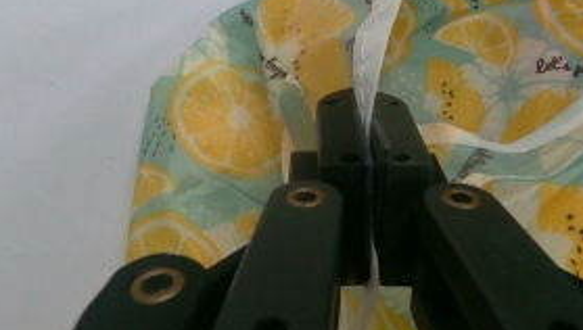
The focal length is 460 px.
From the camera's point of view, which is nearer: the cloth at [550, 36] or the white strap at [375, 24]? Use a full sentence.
The cloth at [550, 36] and the white strap at [375, 24] differ in depth, and the closer of them is the white strap.
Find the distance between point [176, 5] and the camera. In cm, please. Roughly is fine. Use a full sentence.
The z-distance from the camera to point [176, 5] is 22 cm.
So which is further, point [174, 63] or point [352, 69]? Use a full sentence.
In this photo, of point [174, 63] and point [352, 69], the more distant one is point [174, 63].
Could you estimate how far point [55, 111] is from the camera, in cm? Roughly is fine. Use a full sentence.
The scene depth at point [55, 111] is 18 cm.
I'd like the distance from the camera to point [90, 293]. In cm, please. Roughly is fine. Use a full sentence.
The image puts point [90, 293] at a depth of 16 cm.
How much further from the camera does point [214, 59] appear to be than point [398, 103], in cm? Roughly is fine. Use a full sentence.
With point [398, 103] set to zero depth, point [214, 59] sits at 7 cm.
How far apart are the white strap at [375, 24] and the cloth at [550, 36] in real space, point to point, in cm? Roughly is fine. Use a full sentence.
The real-world distance between the white strap at [375, 24] and the cloth at [550, 36] is approximately 7 cm.
